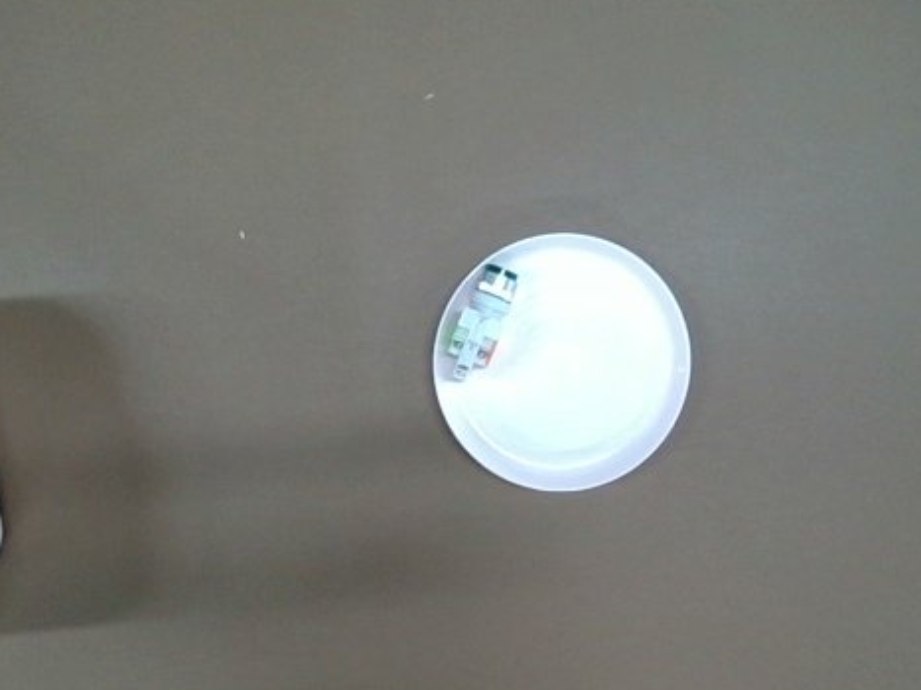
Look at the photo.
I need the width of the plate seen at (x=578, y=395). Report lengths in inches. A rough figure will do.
roughly 7 inches
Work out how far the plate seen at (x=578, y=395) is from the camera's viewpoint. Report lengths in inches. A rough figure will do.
roughly 22 inches
